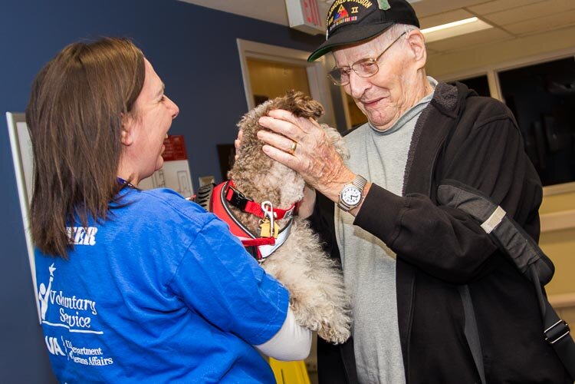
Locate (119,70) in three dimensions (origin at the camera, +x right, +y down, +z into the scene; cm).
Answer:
(-33, -24, 114)

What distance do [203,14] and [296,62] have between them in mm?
1520

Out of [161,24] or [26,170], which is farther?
[161,24]

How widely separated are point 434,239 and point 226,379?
0.58 m

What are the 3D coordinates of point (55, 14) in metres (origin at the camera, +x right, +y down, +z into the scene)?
(-1.34, -1.02, 3.36)

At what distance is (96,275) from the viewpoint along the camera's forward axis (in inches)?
42.8

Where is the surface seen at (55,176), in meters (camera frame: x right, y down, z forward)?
(-0.45, -0.03, 1.12)

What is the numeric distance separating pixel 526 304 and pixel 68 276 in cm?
110

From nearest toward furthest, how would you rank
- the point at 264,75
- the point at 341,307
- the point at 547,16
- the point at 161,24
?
1. the point at 341,307
2. the point at 161,24
3. the point at 264,75
4. the point at 547,16

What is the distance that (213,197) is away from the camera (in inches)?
65.6

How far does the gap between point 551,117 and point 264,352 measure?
8.47m

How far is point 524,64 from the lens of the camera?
8.70 meters

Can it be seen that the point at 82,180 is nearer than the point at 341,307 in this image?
Yes

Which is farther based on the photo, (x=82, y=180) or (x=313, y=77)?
(x=313, y=77)

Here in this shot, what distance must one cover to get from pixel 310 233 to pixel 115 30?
2.58m

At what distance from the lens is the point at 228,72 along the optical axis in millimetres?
4781

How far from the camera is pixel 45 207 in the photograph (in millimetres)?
1143

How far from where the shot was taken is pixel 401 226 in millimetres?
1374

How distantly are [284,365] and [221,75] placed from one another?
2.32 meters

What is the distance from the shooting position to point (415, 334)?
1495 millimetres

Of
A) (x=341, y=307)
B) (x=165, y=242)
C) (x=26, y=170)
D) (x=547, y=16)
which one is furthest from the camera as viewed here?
(x=547, y=16)

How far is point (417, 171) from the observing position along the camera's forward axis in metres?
1.54

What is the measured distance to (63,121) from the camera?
3.64 feet
